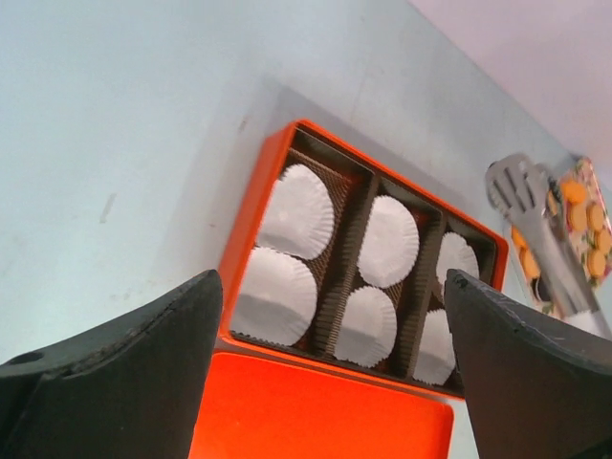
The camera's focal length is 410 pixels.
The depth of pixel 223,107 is 386 mm.
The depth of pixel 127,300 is 334 mm.
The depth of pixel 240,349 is 374 mm.
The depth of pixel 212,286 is 141 mm.
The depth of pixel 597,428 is 59 mm.
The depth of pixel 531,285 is 595 mm.
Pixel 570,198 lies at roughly 658 mm from the camera.
